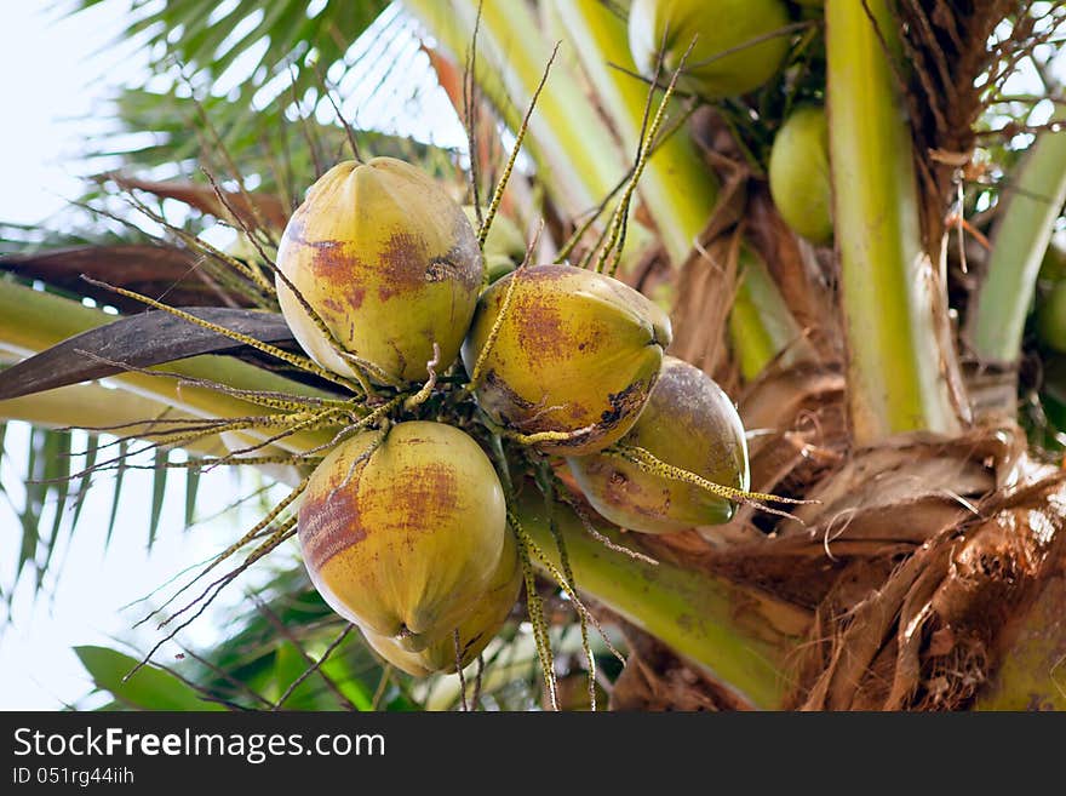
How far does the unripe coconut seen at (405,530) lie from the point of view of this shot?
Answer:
Its depth is about 5.6 feet.
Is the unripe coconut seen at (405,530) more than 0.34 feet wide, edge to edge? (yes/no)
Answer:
yes
